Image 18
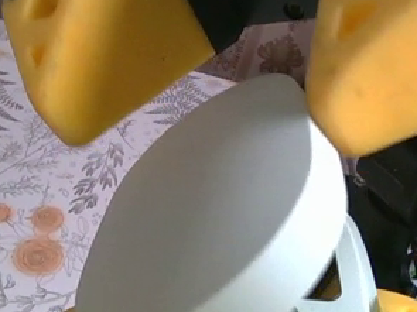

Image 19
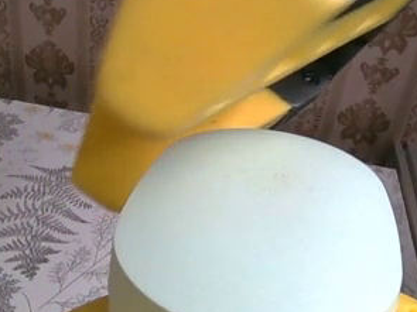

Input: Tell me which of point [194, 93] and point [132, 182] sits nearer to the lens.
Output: point [194, 93]
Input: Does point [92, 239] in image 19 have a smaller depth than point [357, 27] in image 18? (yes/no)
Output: no
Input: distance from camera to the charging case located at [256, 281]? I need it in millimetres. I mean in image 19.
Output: 70
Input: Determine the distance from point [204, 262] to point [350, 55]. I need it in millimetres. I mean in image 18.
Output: 33
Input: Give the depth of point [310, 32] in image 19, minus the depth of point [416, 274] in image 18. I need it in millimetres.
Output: -482
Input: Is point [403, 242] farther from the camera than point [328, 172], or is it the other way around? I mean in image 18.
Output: point [403, 242]
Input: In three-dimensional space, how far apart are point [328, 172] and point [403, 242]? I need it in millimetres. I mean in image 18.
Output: 479
